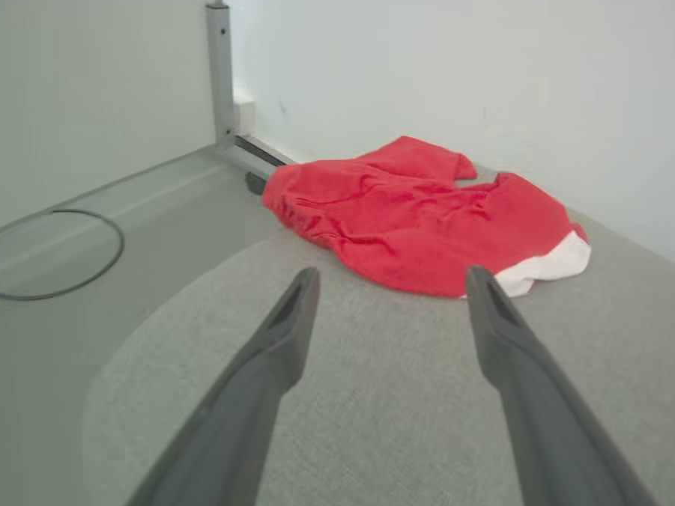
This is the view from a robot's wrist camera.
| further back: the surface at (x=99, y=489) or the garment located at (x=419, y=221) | the garment located at (x=419, y=221) |
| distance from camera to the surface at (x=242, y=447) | 6.4 centimeters |
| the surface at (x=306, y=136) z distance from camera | 87.2 centimeters |
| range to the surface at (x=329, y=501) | 19.1 centimeters |
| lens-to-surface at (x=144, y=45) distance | 71.2 centimeters |
